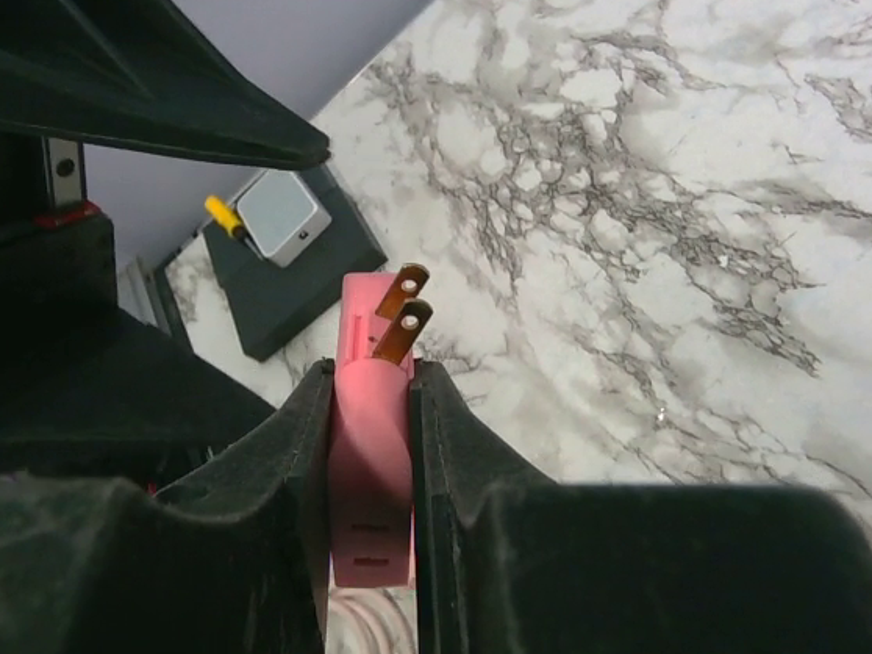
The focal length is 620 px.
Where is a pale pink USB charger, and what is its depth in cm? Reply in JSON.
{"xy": [383, 316], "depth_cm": 13.5}
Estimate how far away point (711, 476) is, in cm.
35.3
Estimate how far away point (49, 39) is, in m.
0.129
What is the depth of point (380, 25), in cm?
74.9
